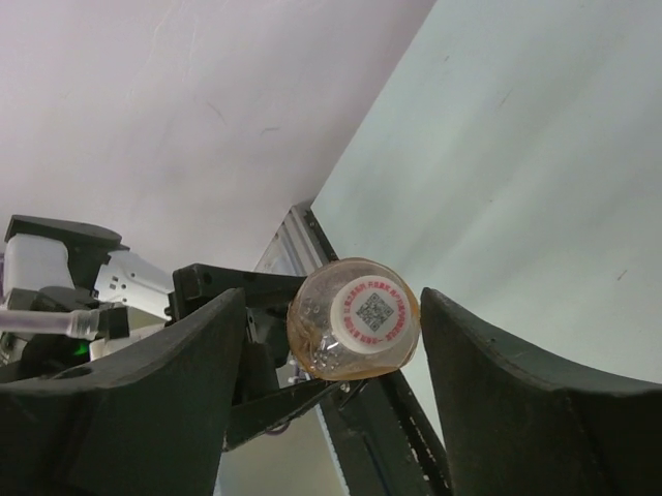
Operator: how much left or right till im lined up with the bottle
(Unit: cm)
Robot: right 0.8
